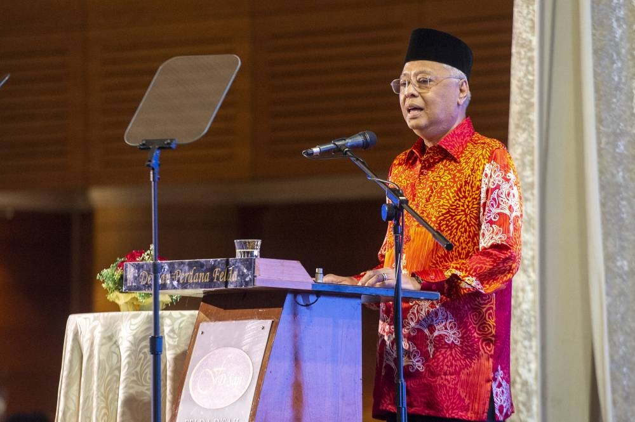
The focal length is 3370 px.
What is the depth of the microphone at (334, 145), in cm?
979.6
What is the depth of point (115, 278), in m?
10.979
